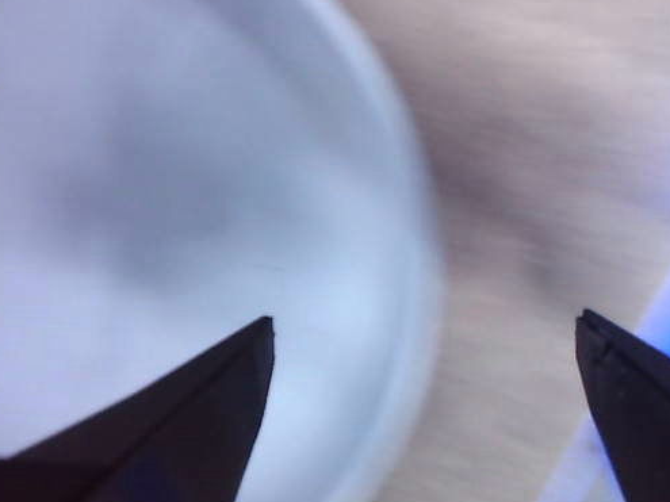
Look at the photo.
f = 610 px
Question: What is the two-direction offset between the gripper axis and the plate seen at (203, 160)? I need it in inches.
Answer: 2.4 in to the left; 1.0 in up.

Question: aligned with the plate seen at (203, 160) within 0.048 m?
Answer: Nope.

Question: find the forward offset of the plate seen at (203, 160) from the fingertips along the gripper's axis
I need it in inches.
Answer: 2.3 in.

